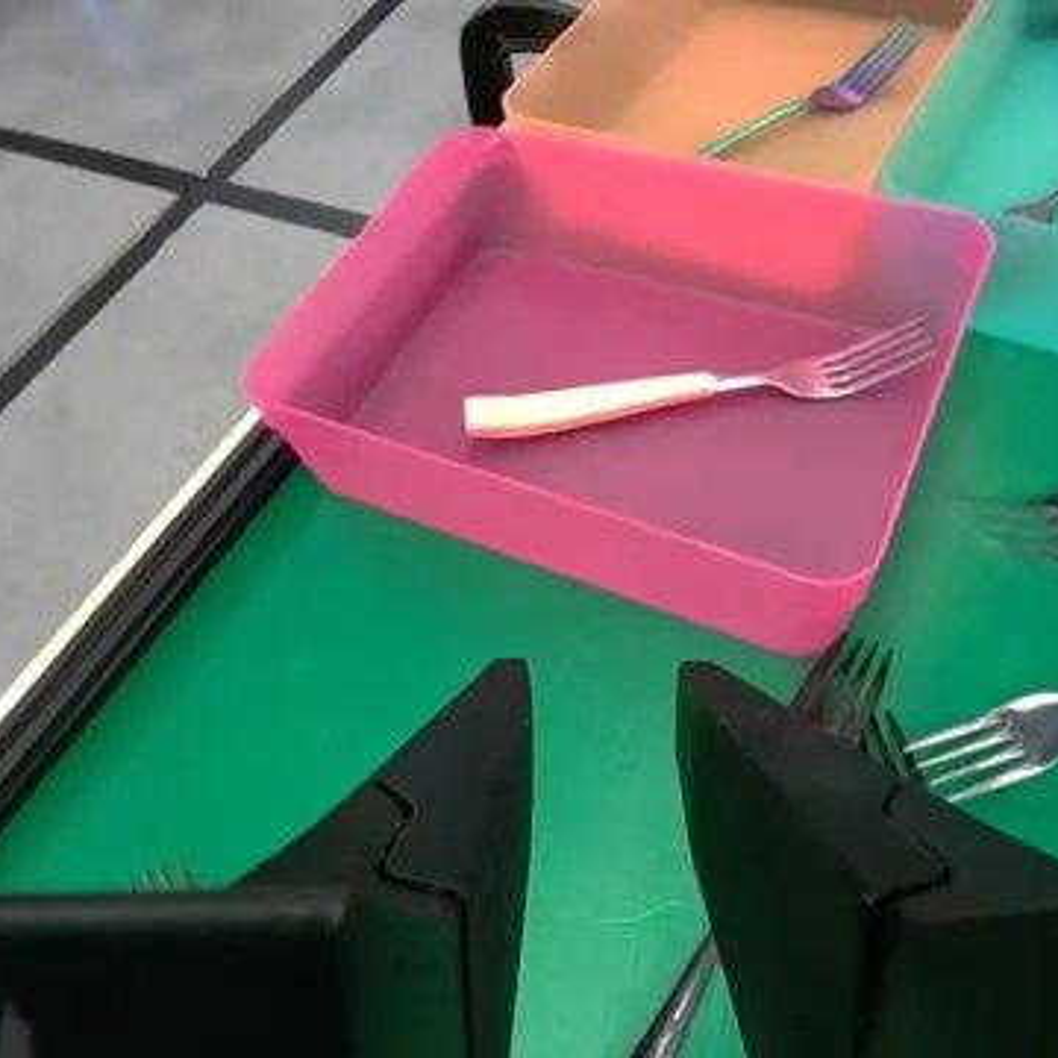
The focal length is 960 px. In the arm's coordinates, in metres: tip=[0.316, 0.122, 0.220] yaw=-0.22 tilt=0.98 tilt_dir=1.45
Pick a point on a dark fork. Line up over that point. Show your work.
Dark fork: at (841, 689)
Spot straight below the gripper: (656, 1029)
Gap right in the picture ~ 0.074 m
Gap up in the picture ~ 0.108 m
Picture right, in the arm's axes = (cos(yaw), sin(yaw)) = (cos(-0.22), sin(-0.22)) = (0.976, -0.218)
Picture up, in the arm's axes = (-sin(yaw), cos(yaw)) = (0.218, 0.976)
Move = gap right * picture right + gap up * picture up = 0.074 * (0.976, -0.218) + 0.108 * (0.218, 0.976) = (0.096, 0.089) m
Goal = tip + move = (0.316, 0.122) + (0.096, 0.089) = (0.412, 0.211) m
Distance to move = sqrt(0.096**2 + 0.089**2) = 0.131 m
Lined up before moving (within 0.02 m)? 0.131 >= 0.02, so no
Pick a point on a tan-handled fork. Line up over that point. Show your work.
Tan-handled fork: at (1018, 739)
Spot straight below the gripper: (656, 1029)
Gap right in the picture ~ 0.130 m
Gap up in the picture ~ 0.085 m
Picture right, in the arm's axes = (cos(yaw), sin(yaw)) = (cos(-0.22), sin(-0.22)) = (0.976, -0.218)
Picture up, in the arm's axes = (-sin(yaw), cos(yaw)) = (0.218, 0.976)
Move = gap right * picture right + gap up * picture up = 0.130 * (0.976, -0.218) + 0.085 * (0.218, 0.976) = (0.145, 0.055) m
Goal = tip + move = (0.316, 0.122) + (0.145, 0.055) = (0.461, 0.177) m
Distance to move = sqrt(0.145**2 + 0.055**2) = 0.155 m
Lined up before moving (within 0.02 m)? 0.155 >= 0.02, so no
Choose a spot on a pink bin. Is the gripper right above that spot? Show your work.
Pink bin: at (568, 263)
Spot straight below the gripper: (656, 1029)
Gap right in the picture ~ -0.016 m
Gap up in the picture ~ 0.351 m
Picture right, in the arm's axes = (cos(yaw), sin(yaw)) = (cos(-0.22), sin(-0.22)) = (0.976, -0.218)
Picture up, in the arm's axes = (-sin(yaw), cos(yaw)) = (0.218, 0.976)
Move = gap right * picture right + gap up * picture up = -0.016 * (0.976, -0.218) + 0.351 * (0.218, 0.976) = (0.061, 0.346) m
Goal = tip + move = (0.316, 0.122) + (0.061, 0.346) = (0.377, 0.468) m
Distance to move = sqrt(0.061**2 + 0.346**2) = 0.351 m
Lined up (within 0.02 m)? 0.351 >= 0.02, so no
